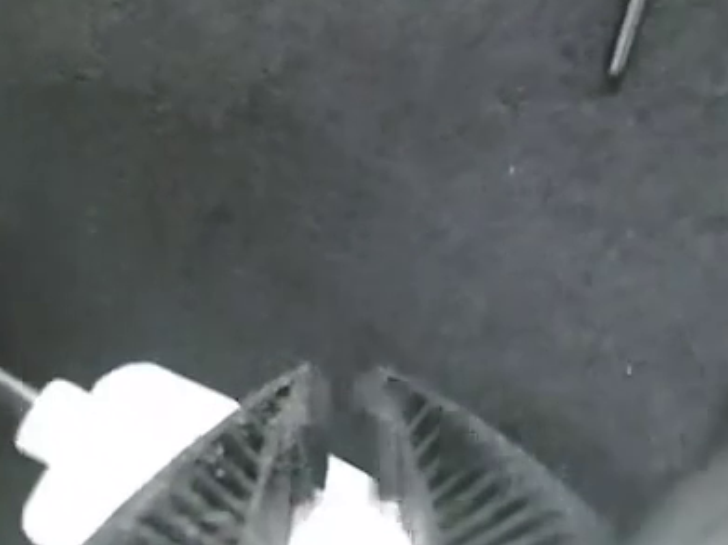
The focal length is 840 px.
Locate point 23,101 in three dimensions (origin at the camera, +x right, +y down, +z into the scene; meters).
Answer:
(-0.055, -0.028, 0.141)

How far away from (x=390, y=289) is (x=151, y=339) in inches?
1.53

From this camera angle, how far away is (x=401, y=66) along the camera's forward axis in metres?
0.134

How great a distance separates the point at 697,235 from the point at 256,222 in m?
0.069

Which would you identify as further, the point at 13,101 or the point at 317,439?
the point at 13,101

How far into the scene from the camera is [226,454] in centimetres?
10.7

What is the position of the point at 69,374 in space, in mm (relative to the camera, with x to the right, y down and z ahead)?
(-47, 16, 138)

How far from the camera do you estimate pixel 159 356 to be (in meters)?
0.136

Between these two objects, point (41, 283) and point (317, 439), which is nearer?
point (317, 439)

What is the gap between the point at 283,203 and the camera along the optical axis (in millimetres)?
135

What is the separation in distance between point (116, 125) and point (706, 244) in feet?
0.312

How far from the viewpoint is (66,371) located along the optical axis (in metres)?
0.138

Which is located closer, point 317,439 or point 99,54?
point 317,439

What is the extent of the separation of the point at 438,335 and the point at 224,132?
0.047m

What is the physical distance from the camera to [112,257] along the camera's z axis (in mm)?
138

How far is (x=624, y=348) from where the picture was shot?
5.07 inches

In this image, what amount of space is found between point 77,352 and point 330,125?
54mm

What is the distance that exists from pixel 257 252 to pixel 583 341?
0.053m

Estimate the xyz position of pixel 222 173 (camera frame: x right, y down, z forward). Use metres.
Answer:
(-0.023, -0.016, 0.137)

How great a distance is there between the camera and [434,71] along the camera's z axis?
0.439 feet

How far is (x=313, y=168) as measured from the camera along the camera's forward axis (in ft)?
0.443
